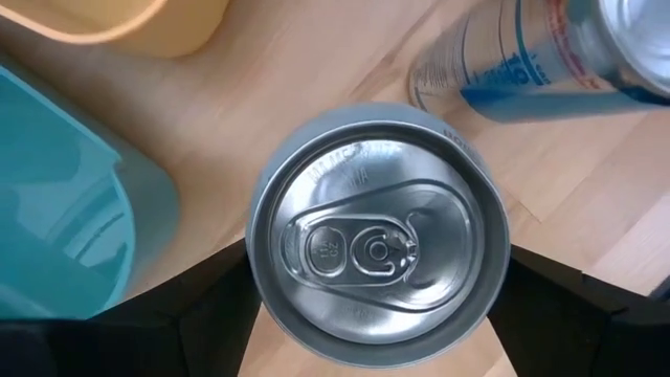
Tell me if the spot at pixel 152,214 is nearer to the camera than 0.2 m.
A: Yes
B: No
A: Yes
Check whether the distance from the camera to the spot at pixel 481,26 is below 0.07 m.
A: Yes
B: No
B: No
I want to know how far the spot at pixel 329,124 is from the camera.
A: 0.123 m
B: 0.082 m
B: 0.082 m
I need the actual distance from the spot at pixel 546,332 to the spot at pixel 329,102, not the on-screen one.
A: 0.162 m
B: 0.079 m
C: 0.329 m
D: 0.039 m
A: 0.162 m
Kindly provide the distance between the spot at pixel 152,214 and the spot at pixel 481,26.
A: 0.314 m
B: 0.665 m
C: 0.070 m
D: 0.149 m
D: 0.149 m
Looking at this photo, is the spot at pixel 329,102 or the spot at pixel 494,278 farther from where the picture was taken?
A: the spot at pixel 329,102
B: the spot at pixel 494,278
A: the spot at pixel 329,102
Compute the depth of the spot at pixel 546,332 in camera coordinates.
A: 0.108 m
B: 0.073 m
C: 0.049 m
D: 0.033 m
B: 0.073 m
